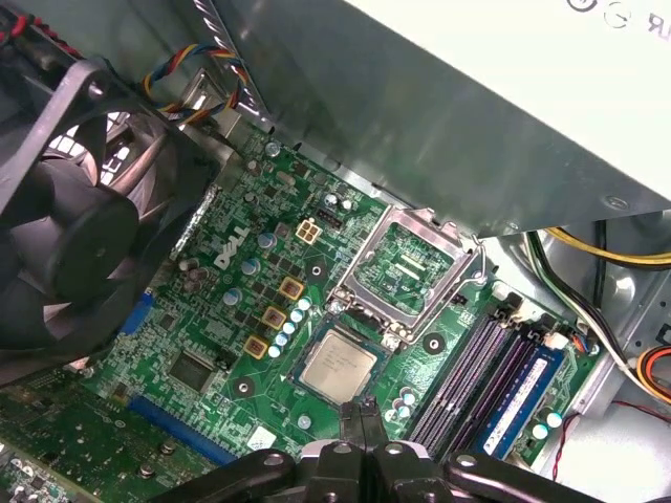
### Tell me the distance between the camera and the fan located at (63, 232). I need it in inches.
4.5 in.

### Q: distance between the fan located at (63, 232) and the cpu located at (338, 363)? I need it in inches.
5.7 in.

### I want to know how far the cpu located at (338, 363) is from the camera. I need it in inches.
8.7 in.

